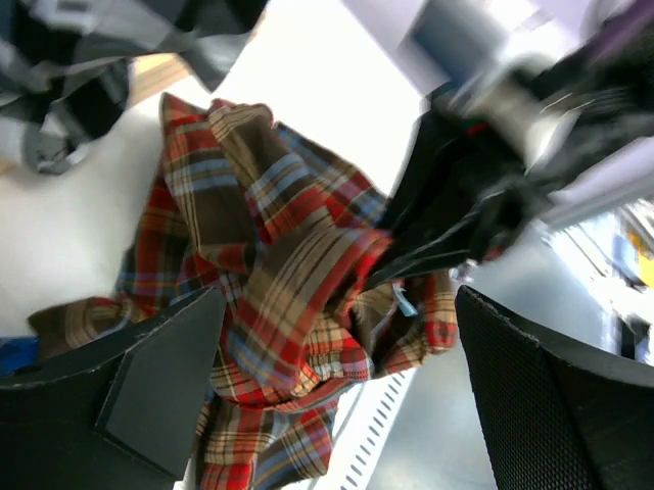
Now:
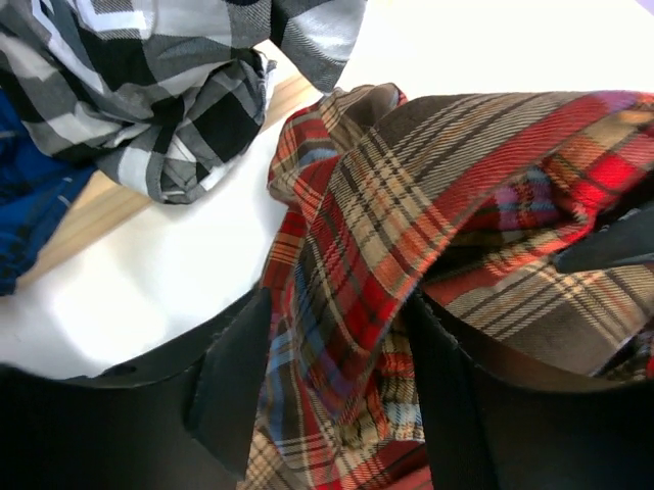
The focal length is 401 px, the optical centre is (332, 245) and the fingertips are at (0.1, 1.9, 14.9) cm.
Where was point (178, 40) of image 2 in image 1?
[109, 38]
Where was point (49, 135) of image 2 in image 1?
out of view
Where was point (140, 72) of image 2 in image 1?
[66, 56]
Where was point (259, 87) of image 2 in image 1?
[123, 78]
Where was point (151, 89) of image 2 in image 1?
[61, 68]
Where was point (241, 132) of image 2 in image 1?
[107, 114]
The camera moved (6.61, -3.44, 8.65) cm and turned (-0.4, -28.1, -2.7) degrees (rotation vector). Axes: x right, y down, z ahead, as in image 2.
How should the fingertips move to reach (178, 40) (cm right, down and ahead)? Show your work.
In image 1: (109, 38)
Lens distortion: small
With the camera's turn undone = (109, 38) rotated by (0.4, 28.1, 2.7) degrees = (333, 55)
Parallax in x = 333 - 178 = 155 px
Pixels from centre = 333 - 332 = 1 px
Depth = (focal length · move right - pixels from centre · move ahead) / parallax = (401 · 6.61 - 1 · 8.65) / 155 = (2650.61 - 8.65) / 155 = 2641.96 / 155 = 17.0 cm
Right of the camera = (x - centre x) · depth / focal length = (178 - 332) · 17.0 / 401 = -6.5 cm
Down from the camera = (y - centre y) · depth / focal length = (40 - 245) · 17.0 / 401 = -8.7 cm
Offset = (right, down, depth) - fingertips = (-6.5, -8.7, 17.0) - (0.1, 1.9, 14.9) = (-6.6, -10.6, 2.1) cm
If I closed now, would that point be between the fingertips? no
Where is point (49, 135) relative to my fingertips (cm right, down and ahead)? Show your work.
In image 1: out of view, so can't triangulate
Depth by eye ≈ 28.7 cm
Right of the camera ≈ -20.6 cm
Down from the camera ≈ -8.0 cm
Offset = (right, down, depth) - fingertips = (-20.6, -8.0, 28.7) - (0.1, 1.9, 14.9) = (-20.7, -9.9, 13.8) cm
If I closed now, would that point be between the fingertips? no
